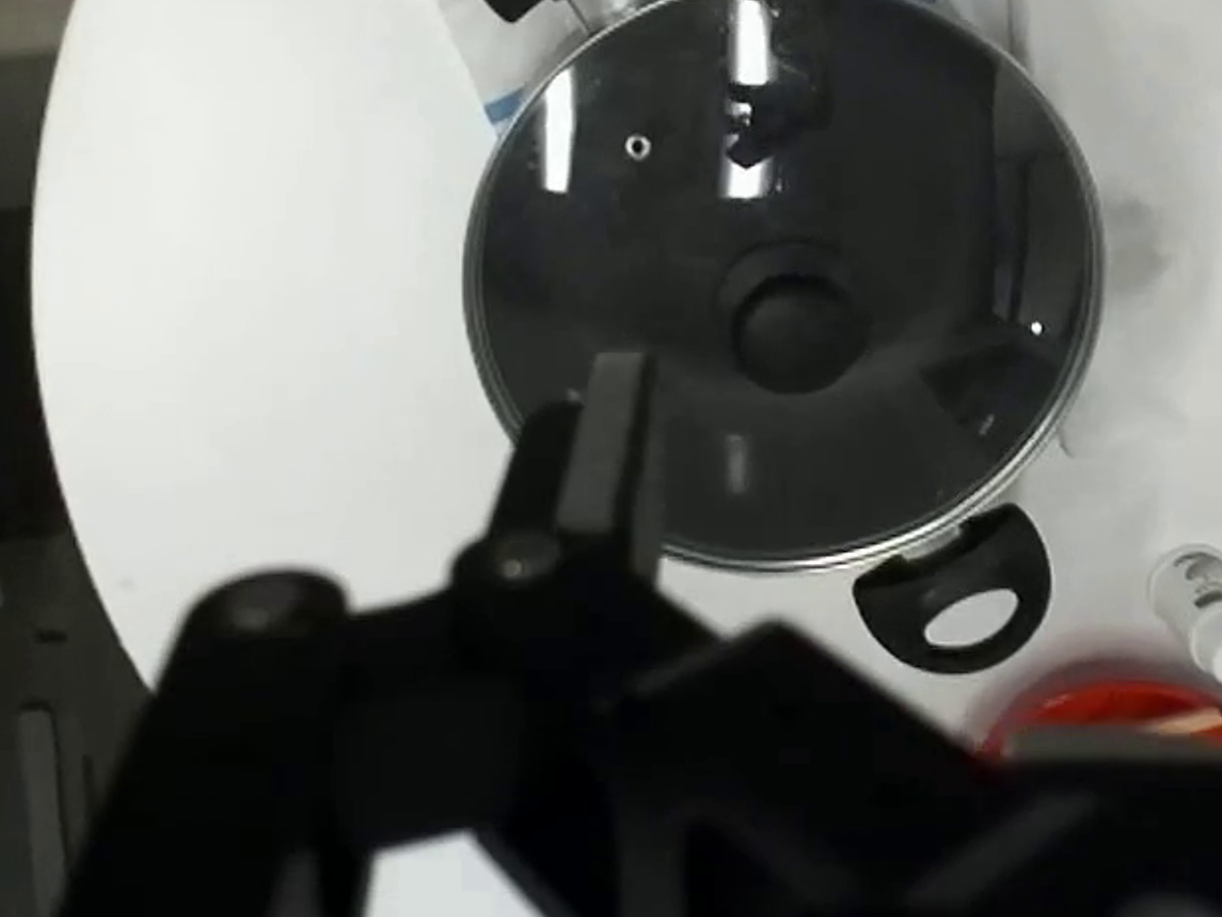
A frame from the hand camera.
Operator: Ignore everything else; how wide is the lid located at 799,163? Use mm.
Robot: 243 mm
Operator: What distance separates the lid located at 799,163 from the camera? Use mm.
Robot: 540 mm
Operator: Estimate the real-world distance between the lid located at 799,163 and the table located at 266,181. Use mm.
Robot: 266 mm
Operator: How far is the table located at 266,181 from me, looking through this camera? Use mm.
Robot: 656 mm
